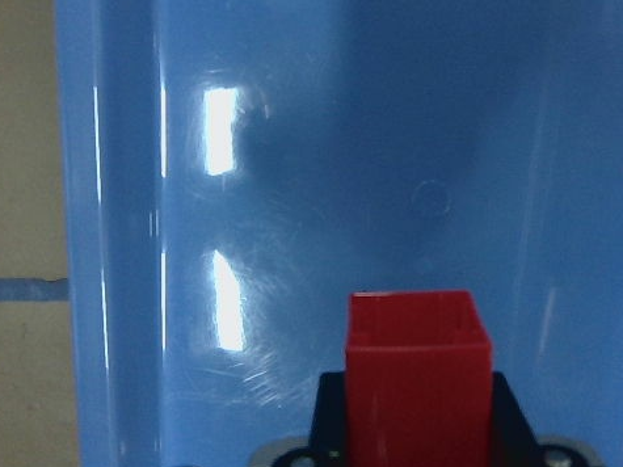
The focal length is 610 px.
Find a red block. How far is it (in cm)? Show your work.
Pixel: (417, 346)
Endpoints: (346, 397), (491, 397)
Span in pixels = 491 − 346 = 145 px
Physical span ≈ 3.1 cm
Distance = focal length × physical span ÷ span in pixels = 610 × 3.1 ÷ 145 = 13.0 cm
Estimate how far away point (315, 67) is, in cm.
22.7
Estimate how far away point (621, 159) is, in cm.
25.2
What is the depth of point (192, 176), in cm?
23.2
